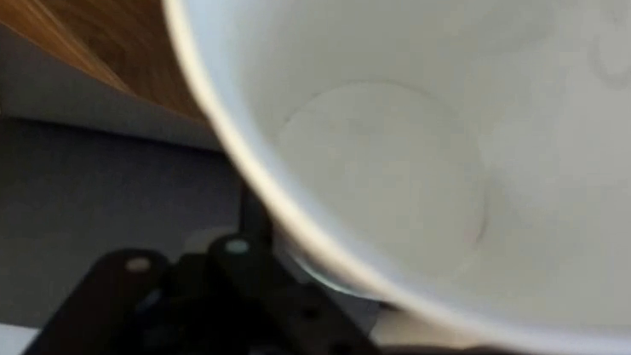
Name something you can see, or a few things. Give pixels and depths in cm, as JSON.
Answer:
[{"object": "dark bench", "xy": [82, 200], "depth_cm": 133.0}]

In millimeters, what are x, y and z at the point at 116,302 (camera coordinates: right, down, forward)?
(-33, 21, 102)

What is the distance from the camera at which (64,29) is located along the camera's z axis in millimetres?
348

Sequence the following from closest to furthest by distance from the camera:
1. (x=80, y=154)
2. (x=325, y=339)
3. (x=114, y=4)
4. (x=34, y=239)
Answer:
(x=325, y=339)
(x=114, y=4)
(x=34, y=239)
(x=80, y=154)

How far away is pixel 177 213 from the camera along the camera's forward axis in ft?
4.44

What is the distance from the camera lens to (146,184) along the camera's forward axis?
4.519ft

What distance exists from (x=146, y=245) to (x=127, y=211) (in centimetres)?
9.1

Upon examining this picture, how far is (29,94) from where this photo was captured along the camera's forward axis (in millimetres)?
1339

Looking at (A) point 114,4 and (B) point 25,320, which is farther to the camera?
(B) point 25,320

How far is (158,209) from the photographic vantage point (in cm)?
135.1

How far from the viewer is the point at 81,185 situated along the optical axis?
134.9cm

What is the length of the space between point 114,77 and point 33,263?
3.337ft

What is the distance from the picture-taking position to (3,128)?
1.40 meters

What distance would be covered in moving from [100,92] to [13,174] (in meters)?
0.27

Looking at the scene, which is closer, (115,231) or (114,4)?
(114,4)

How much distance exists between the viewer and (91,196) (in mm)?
1339

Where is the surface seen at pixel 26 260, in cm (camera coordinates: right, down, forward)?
(-59.4, 17.2, 125.3)

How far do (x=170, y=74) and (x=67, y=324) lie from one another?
0.978 ft
